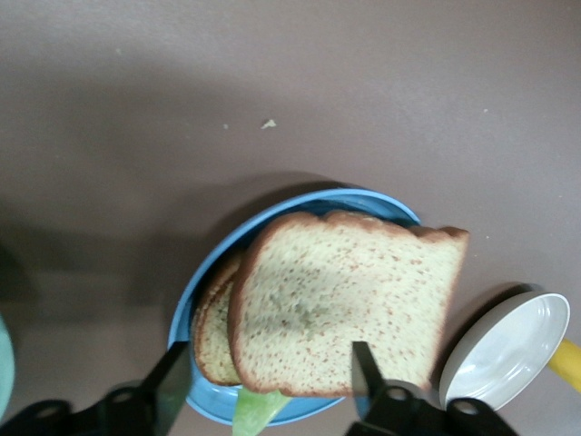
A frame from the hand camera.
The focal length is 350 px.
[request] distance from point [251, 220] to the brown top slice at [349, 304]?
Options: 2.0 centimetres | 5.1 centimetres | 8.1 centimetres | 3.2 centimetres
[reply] 8.1 centimetres
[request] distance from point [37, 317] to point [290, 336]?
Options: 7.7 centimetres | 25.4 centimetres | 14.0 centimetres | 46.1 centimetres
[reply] 14.0 centimetres
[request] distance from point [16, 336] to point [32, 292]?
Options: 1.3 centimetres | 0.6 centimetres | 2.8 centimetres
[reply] 2.8 centimetres
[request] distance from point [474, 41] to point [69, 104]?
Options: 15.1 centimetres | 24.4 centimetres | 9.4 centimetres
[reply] 24.4 centimetres
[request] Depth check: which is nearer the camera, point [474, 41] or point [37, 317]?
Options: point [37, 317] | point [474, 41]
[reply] point [37, 317]
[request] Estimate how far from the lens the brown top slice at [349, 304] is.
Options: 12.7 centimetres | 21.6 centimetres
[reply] 21.6 centimetres
